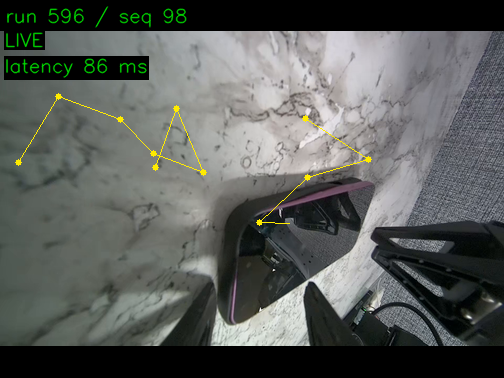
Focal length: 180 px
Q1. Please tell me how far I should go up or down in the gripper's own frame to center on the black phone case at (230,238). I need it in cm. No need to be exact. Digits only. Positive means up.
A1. +3

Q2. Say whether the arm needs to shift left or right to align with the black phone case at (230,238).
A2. left

